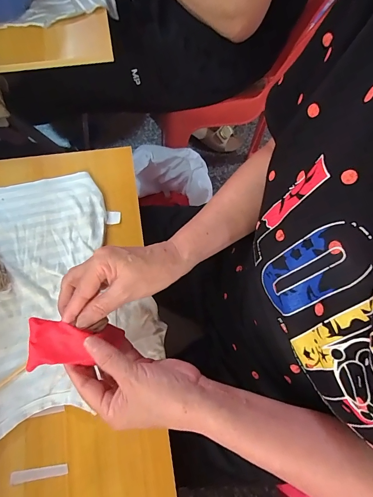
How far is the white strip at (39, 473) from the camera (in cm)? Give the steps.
Edges: (10, 479), (68, 468)
Real size ≈ 6.4 cm
Size in pixels = √((68 - 10)² + (479 - 468)²) = 59 px
Focal length ≈ 310 px
Depth = focal length · real size / size in pixels = 310 · 6.4 / 59 = 33.6 cm
